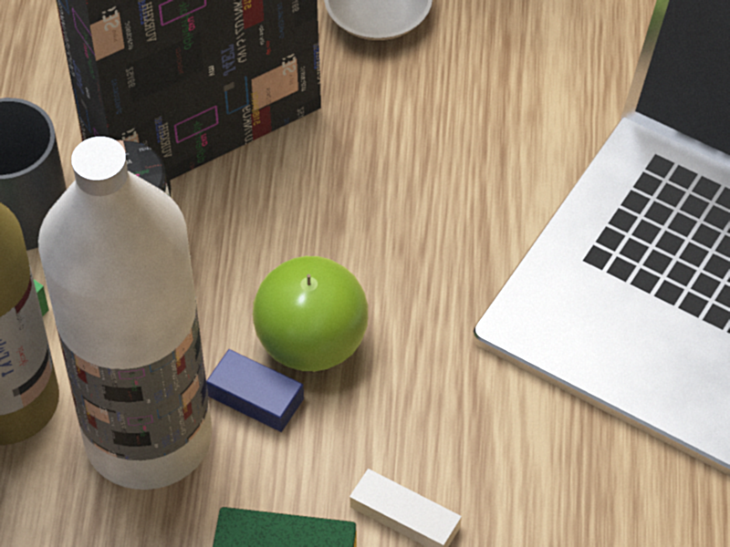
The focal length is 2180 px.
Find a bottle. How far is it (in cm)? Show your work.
Location: (127, 321)
Endpoints: (56, 322), (195, 303)
Apparent size = sqrt((195 - 56)^2 + (322 - 303)^2) = 140 px
Actual size: about 8.5 cm
Depth = focal length * actual size / apparent size = 2180 * 8.5 / 140 = 132.4 cm
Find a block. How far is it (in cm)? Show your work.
Location: (404, 510)
Endpoints: (356, 486), (454, 536)
Apparent size = sqrt((454 - 356)^2 + (536 - 486)^2) = 110 px
Actual size: about 7.3 cm
Depth = focal length * actual size / apparent size = 2180 * 7.3 / 110 = 144.7 cm
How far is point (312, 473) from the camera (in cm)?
146.8
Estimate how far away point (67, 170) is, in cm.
161.0
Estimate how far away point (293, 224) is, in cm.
158.2
